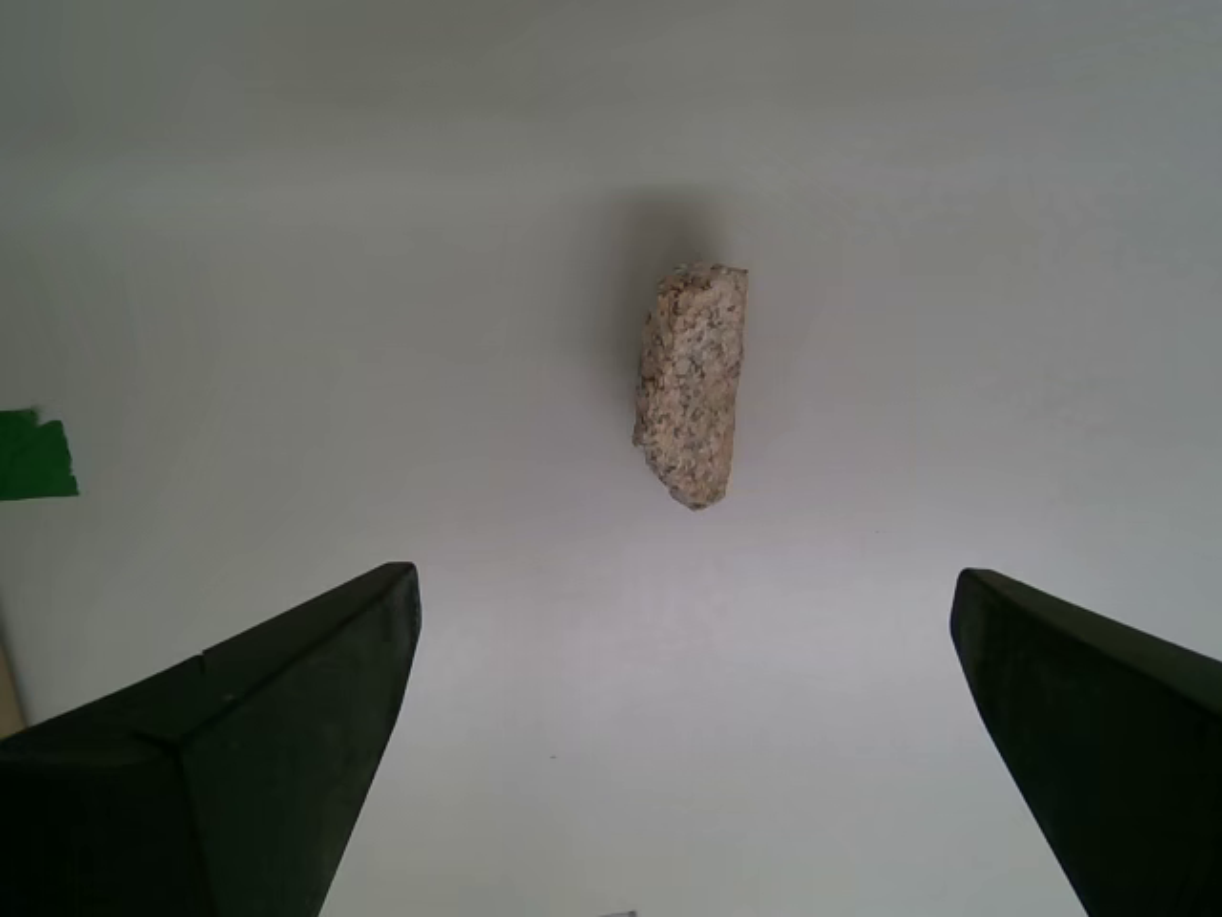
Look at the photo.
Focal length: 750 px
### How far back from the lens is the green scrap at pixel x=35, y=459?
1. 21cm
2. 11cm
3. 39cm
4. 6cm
1

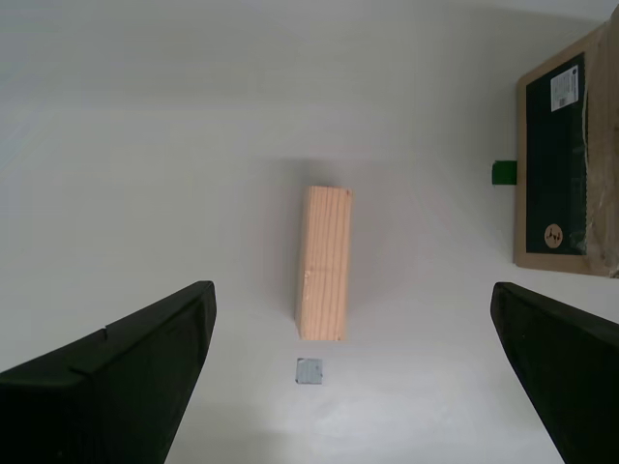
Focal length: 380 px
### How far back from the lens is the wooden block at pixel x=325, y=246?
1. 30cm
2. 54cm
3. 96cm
1

